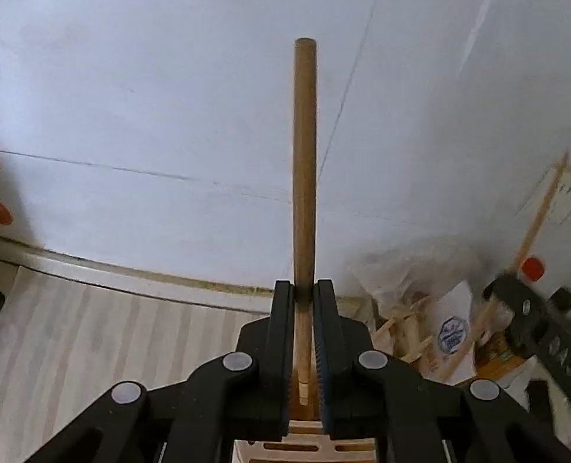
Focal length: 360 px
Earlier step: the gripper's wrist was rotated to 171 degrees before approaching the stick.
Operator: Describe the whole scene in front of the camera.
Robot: A thin wooden stick stands upright between the dark fingers of a gripper, above a light wooden structure. A pale wall fills the upper part of the view, with a light, striped-looking surface below it on the left. On the right there is some clear crinkled plastic, along with a few colorful items and part of another dark object.
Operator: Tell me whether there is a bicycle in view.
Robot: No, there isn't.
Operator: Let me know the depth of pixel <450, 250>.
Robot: 429 millimeters
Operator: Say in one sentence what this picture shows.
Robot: It shows a dark gripper around an upright wooden stick, with a pale wall behind it and some clutter on the right.
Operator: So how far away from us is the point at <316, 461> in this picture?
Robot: 230 millimeters
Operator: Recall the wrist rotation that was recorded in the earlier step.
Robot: The wrist was rotated to 171 degrees.
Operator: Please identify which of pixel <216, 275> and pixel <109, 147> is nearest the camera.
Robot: pixel <109, 147>
